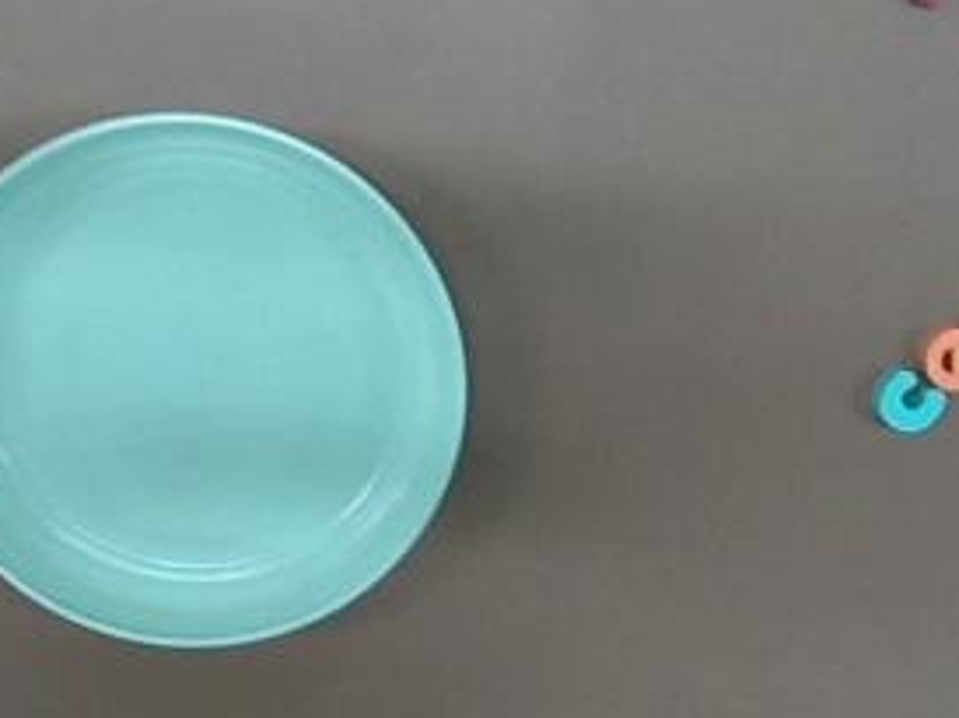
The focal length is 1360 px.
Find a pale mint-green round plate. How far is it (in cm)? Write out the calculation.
Location: (194, 373)
Endpoints: (185, 117), (185, 642)
Span in the image = 642 - 117 = 525 px
Real span: about 19.5 cm
Depth = focal length * real span / span in the image = 1360 * 19.5 / 525 = 50.5 cm
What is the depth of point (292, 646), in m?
0.537
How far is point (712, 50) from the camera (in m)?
0.479
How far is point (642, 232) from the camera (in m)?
0.496
